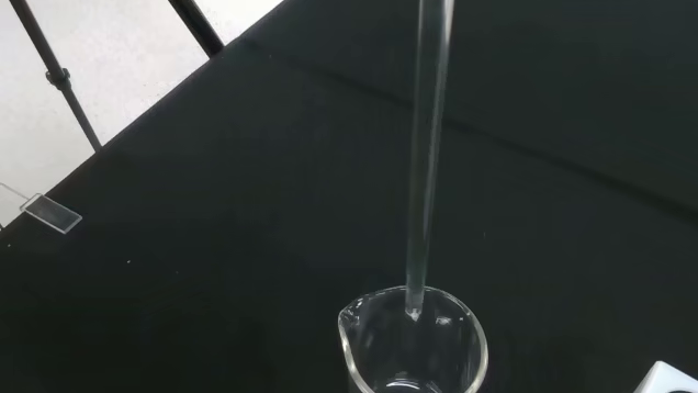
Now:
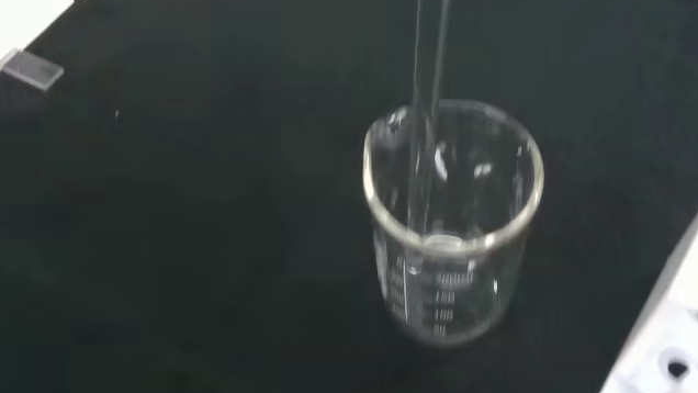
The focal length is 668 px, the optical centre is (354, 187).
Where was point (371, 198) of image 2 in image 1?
[353, 372]
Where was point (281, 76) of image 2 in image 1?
[275, 232]
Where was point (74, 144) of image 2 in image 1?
[87, 287]
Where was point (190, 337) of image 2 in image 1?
out of view
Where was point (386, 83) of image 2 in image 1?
[366, 245]
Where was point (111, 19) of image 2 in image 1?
[127, 170]
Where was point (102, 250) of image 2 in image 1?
[108, 391]
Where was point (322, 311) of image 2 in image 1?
out of view
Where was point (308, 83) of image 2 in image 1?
[299, 241]
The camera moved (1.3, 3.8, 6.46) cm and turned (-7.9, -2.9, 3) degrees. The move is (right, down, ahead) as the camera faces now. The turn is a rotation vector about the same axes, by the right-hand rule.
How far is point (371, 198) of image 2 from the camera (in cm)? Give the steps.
In image 1: (353, 372)
Lens distortion: small
Without the rotation = (353, 372) rotated by (7.9, 2.9, -3) degrees = (393, 275)
Shift in y = 275 - 198 = 77 px
Pixels from centre = 275 - 187 = 88 px
Depth = (focal length * move down - pixels from centre * move ahead) / shift = (668 * 3.8 - 88 * 6.46) / 77 = (2538.4 - 568.48) / 77 = 1969.92 / 77 = 25.6 cm
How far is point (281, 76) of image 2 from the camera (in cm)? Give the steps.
In image 1: (275, 232)
Lens distortion: small
Without the rotation = (275, 232) rotated by (7.9, 2.9, -3) degrees = (309, 143)
Shift in y = 143 - 76 = 67 px
Pixels from centre = 143 - 187 = -44 px
Depth = (focal length * move down - pixels from centre * move ahead) / shift = (668 * 3.8 - (-44) * 6.46) / 67 = (2538.4 - (-284.24)) / 67 = 2822.64 / 67 = 42.1 cm
